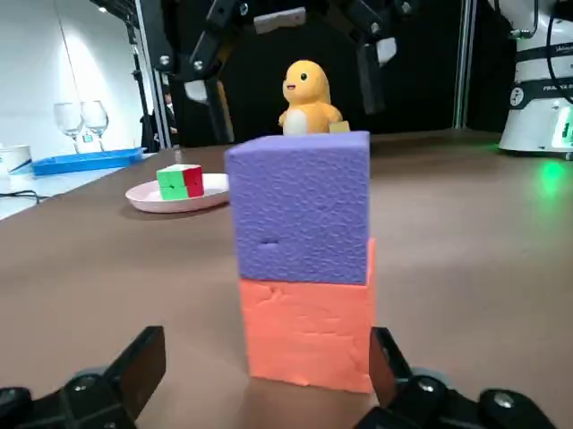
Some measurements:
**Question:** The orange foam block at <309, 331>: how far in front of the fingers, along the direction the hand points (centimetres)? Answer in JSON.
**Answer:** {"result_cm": 1.2}

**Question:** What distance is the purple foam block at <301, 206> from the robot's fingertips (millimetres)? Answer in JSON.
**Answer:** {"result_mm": 58}

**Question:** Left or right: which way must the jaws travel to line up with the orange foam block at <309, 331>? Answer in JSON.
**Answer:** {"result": "right"}

